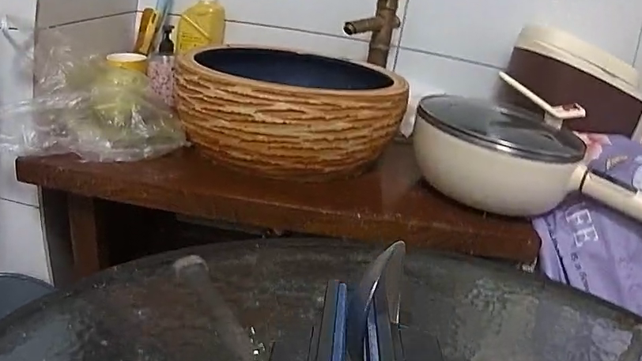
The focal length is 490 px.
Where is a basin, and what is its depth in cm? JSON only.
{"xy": [290, 114], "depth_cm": 62.7}
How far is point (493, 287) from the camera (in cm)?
53.1
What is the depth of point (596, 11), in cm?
101.1
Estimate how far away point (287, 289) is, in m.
0.47
